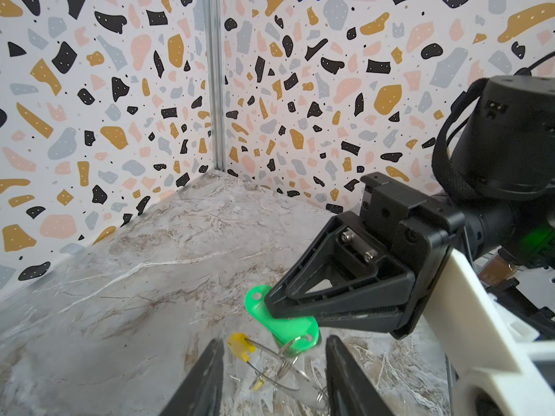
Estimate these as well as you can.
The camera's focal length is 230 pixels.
Would you say point (130, 247) is behind point (291, 209), depth-wise, from the camera's view? Answer in JSON. -> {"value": false}
Would you say point (213, 38) is behind point (545, 174), depth-wise, from the camera's view? Answer in JSON. -> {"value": true}
Would you say point (430, 281) is behind point (168, 266), depth-wise, from the camera's view? Answer in JSON. -> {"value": false}
